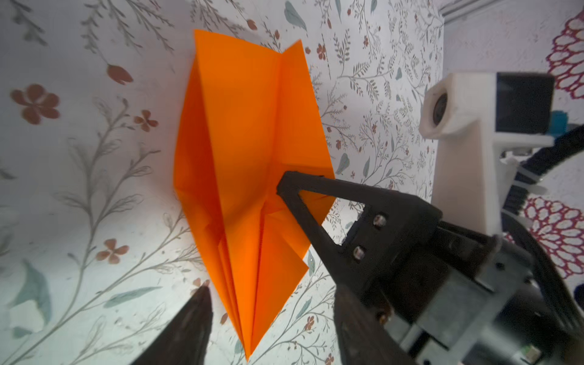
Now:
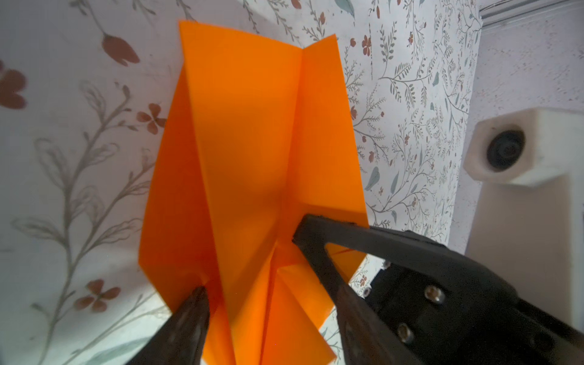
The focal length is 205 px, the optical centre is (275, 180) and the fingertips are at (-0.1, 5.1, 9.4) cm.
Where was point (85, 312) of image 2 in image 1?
[104, 263]
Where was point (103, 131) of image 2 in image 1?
[110, 131]
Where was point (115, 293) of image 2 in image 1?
[125, 250]
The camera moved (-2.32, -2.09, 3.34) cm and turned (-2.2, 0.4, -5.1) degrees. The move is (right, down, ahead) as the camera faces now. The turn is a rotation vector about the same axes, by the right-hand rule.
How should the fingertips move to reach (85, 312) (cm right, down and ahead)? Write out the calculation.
In image 1: (104, 263)
Lens distortion: small
With the camera's turn undone = (104, 263) rotated by (2.2, -0.4, 5.1) degrees = (98, 239)
Parallax in y = 239 − 312 = -73 px
Pixels from centre = 239 − 180 = 59 px
Depth = (focal length × move down − pixels from centre × move ahead) / parallax = (205 × (-2.09) − 59 × 3.34) / (-73) = (-428.45 − 197.06) / (-73) = -625.51 / (-73) = 8.6 cm
Right of the camera ≈ -7.9 cm
Down from the camera ≈ 5.2 cm
Offset = (right, down, depth) − fingertips = (-7.9, 5.2, 8.6) − (-0.1, 5.1, 9.4) = (-7.8, 0.1, -0.8) cm
If I closed now, would that point be between the fingertips? no
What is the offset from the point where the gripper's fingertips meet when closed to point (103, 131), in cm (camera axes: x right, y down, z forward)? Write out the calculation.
In image 1: (110, 131)
Lens distortion: small
With the camera's turn undone = (110, 131) rotated by (2.2, -0.4, 5.1) degrees = (111, 107)
Parallax in y = 107 − 131 = -24 px
Pixels from centre = 107 − 180 = -73 px
Depth = (focal length × move down − pixels from centre × move ahead) / parallax = (205 × (-2.09) − (-73) × 3.34) / (-24) = (-428.45 − (-243.82)) / (-24) = -184.63 / (-24) = 7.7 cm
Right of the camera = (x − centre x) × depth / focal length = (103 − 275) × 7.7 / 205 = -6.5 cm
Down from the camera = (y − centre y) × depth / focal length = (131 − 180) × 7.7 / 205 = -1.8 cm
Offset = (right, down, depth) − fingertips = (-6.5, -1.8, 7.7) − (-0.1, 5.1, 9.4) = (-6.4, -6.9, -1.7) cm
If I closed now, would that point be between the fingertips? no
